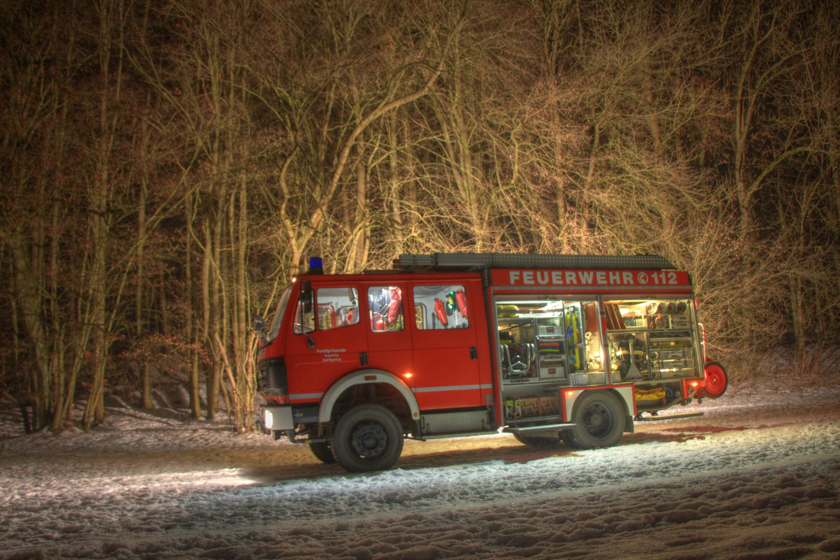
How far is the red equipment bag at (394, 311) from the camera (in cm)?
885.2
